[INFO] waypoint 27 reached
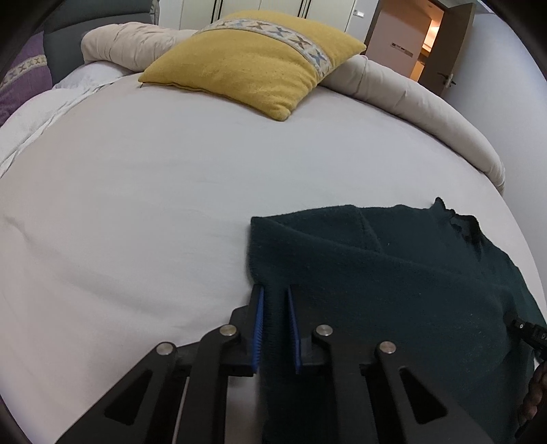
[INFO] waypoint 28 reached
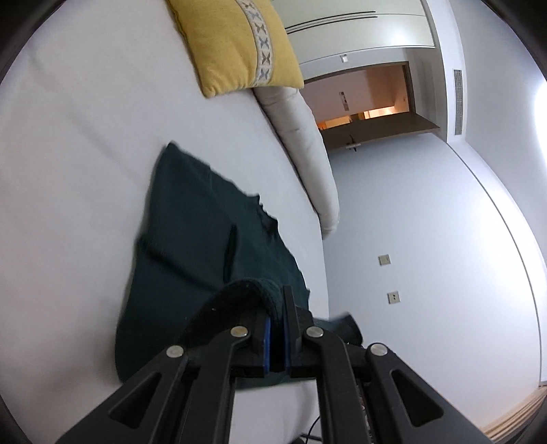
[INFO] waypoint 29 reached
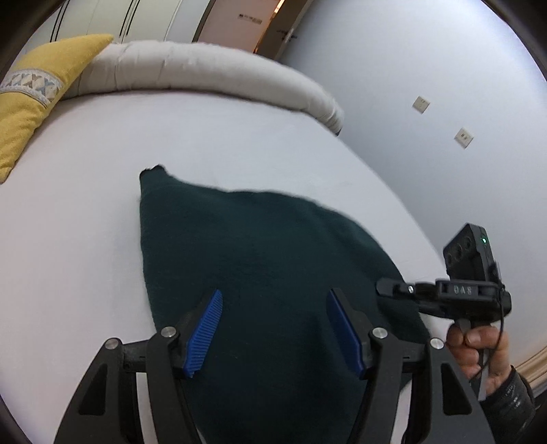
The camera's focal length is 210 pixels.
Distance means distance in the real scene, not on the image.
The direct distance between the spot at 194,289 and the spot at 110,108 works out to 18.2 inches.
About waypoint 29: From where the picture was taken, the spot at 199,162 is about 11.0 inches away.
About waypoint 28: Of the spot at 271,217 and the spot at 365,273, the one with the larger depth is the spot at 365,273.
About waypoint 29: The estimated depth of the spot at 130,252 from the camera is 6.5 inches.
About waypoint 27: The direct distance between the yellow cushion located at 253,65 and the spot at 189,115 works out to 6.0 inches.
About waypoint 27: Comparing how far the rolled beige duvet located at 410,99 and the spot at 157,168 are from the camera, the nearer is the spot at 157,168.
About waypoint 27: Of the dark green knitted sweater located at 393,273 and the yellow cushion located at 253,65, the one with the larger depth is the yellow cushion.
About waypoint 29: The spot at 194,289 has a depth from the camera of 5.0 inches.
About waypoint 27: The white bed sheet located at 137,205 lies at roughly 5.9 inches from the camera.
